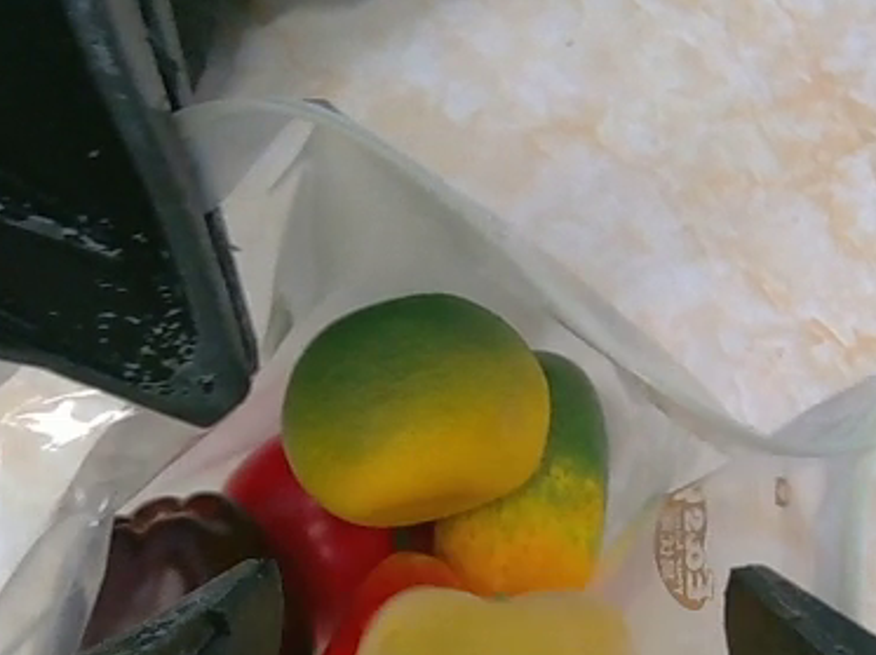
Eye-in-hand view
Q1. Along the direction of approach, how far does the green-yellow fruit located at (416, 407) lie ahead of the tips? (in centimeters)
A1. 8 cm

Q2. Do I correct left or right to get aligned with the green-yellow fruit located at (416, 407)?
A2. left

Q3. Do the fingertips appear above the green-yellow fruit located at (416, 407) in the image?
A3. no

